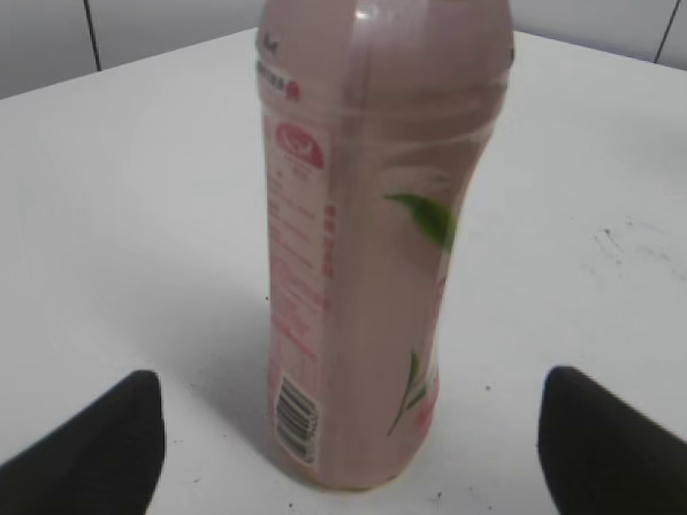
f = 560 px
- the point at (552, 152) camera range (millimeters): 408
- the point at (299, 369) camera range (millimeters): 172
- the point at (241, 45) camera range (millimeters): 539
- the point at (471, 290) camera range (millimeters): 286
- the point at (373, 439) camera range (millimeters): 181
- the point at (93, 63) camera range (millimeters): 549
